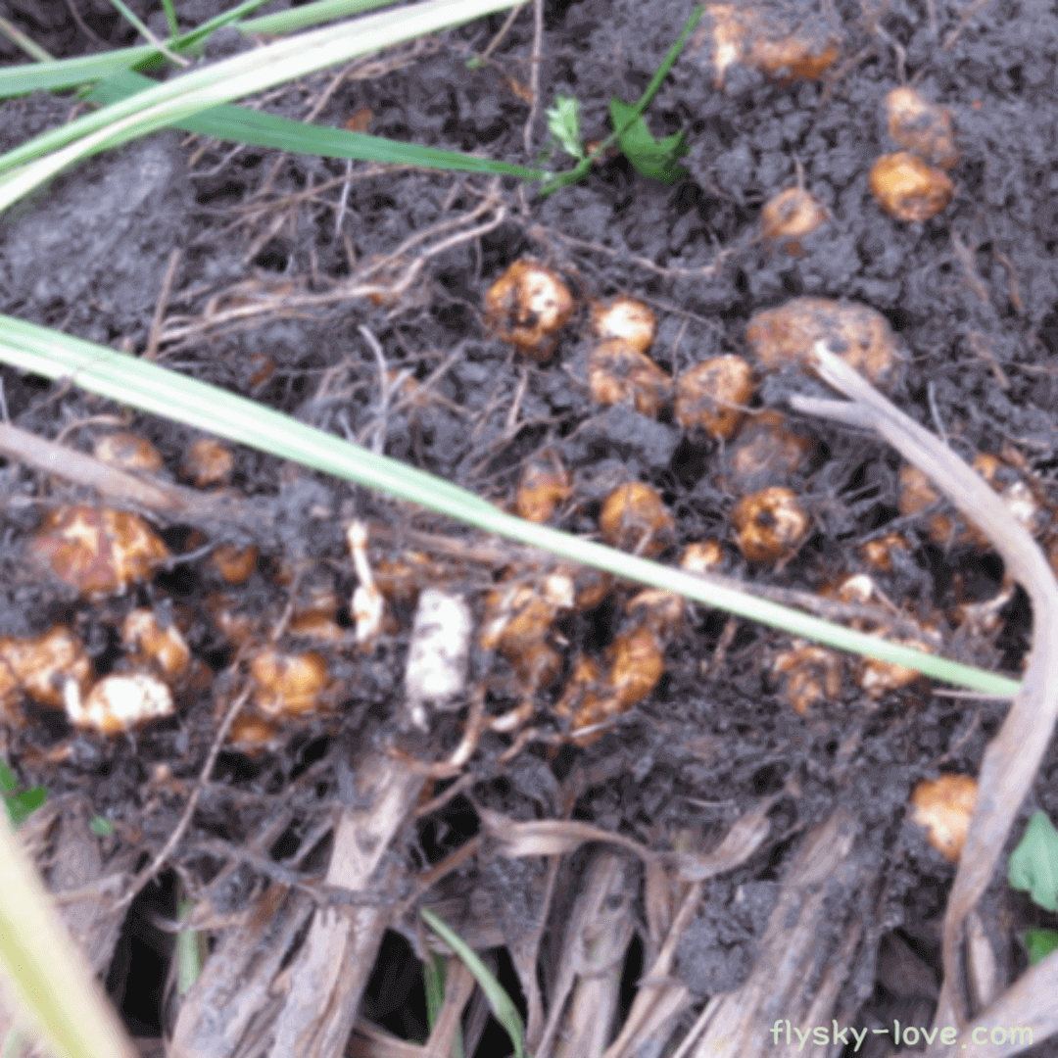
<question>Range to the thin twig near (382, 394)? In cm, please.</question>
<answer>About 22.0cm from the camera.</answer>
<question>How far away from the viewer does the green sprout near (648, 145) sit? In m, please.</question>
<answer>0.237m from the camera.</answer>
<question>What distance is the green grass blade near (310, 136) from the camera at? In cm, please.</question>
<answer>Its depth is about 23.2cm.</answer>
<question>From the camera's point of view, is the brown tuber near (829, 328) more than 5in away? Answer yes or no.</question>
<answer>Yes.</answer>
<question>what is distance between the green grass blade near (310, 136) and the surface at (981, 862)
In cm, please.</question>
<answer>The distance is about 14.7cm.</answer>
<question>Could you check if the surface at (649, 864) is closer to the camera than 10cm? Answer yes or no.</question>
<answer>No.</answer>
